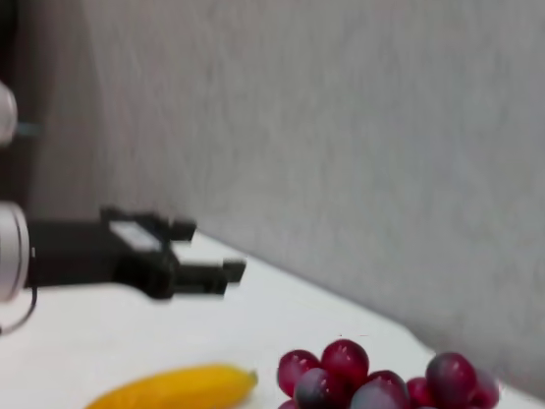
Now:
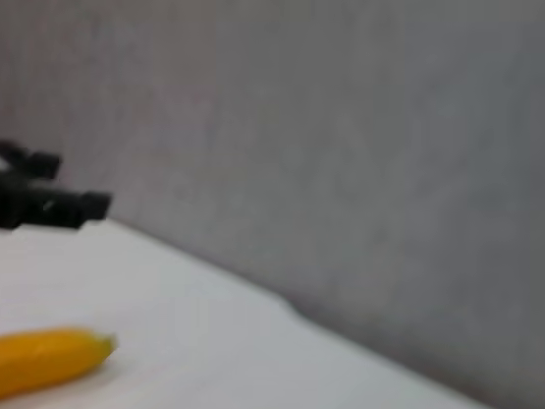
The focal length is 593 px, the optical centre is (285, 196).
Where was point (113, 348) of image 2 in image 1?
[256, 381]
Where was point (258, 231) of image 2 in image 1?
[380, 259]
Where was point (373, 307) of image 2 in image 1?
[503, 340]
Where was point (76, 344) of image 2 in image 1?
[226, 378]
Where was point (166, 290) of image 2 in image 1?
[295, 318]
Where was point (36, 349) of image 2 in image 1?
[194, 384]
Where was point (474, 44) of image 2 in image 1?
out of view
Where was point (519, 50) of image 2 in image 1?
out of view
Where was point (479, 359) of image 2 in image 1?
out of view
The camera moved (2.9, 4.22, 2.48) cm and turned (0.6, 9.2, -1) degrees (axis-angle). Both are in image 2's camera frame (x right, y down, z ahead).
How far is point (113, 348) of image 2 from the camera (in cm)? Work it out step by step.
Match in image 1: (256, 381)
Lens distortion: small
Without the rotation = (256, 381) rotated by (-0.6, -9.2, 1) degrees = (155, 391)
Shift in y = 391 - 348 = 43 px
Pixels from centre = 391 - 196 = 195 px
Depth = (focal length * move down - pixels from centre * move ahead) / shift = (593 * 4.22 - 195 * 2.48) / 43 = (2502.46 - 483.6) / 43 = 2018.86 / 43 = 47.0 cm
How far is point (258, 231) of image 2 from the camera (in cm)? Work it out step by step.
Match in image 1: (380, 259)
Lens distortion: small
Without the rotation = (380, 259) rotated by (-0.6, -9.2, 1) degrees = (283, 265)
Shift in y = 265 - 231 = 34 px
Pixels from centre = 265 - 196 = 69 px
Depth = (focal length * move down - pixels from centre * move ahead) / shift = (593 * 4.22 - 69 * 2.48) / 34 = (2502.46 - 171.12) / 34 = 2331.34 / 34 = 68.6 cm
